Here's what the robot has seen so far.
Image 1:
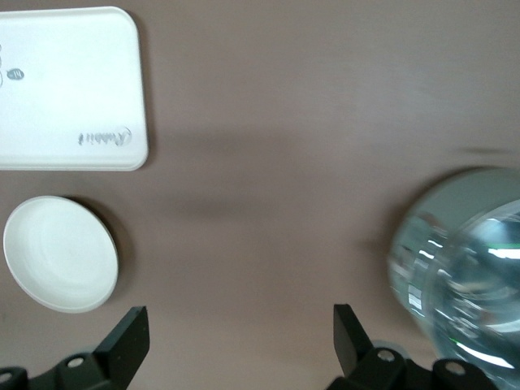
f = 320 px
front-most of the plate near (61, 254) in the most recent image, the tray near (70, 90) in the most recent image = The tray
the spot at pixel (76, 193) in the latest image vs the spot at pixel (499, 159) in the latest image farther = The spot at pixel (76, 193) in the latest image
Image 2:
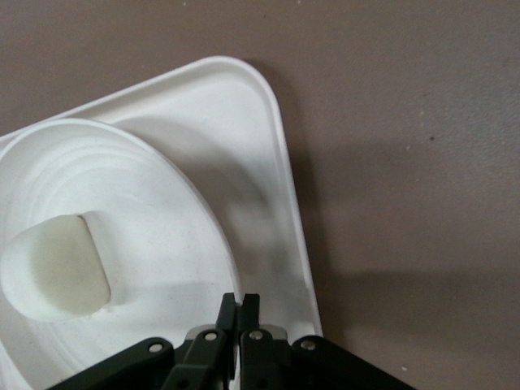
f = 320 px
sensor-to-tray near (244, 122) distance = 16.5 cm
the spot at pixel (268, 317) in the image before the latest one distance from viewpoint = 49.8 cm
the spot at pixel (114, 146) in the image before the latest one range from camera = 45.8 cm
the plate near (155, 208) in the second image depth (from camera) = 17.1 cm
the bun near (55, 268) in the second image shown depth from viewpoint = 16.9 cm
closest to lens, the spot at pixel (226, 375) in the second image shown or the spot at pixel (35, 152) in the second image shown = The spot at pixel (226, 375) in the second image shown
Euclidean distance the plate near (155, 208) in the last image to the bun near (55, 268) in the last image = 6.3 cm
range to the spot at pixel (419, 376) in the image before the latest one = 9.9 cm
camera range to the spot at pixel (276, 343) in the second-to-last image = 50.8 cm
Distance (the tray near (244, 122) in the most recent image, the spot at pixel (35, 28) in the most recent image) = 17.0 cm
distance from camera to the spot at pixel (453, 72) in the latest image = 13.1 cm
